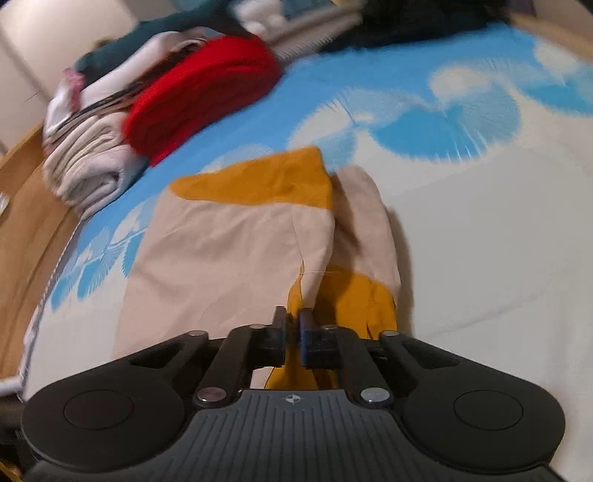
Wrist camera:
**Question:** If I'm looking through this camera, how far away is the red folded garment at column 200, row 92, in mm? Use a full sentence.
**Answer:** Relative to the camera, the red folded garment at column 200, row 92 sits at a depth of 720 mm.

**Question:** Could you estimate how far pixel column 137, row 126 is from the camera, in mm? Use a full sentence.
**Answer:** The distance between the lens and pixel column 137, row 126 is 769 mm.

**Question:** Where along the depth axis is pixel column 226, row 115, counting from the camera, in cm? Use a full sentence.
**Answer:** The z-distance from the camera to pixel column 226, row 115 is 81.8 cm.

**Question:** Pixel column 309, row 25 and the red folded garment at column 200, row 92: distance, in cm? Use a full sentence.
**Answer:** The distance of pixel column 309, row 25 from the red folded garment at column 200, row 92 is about 66.1 cm.

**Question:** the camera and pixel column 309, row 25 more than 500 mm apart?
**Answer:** yes

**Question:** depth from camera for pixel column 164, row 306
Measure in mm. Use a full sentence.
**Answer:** Pixel column 164, row 306 lies at roughly 203 mm from the camera.

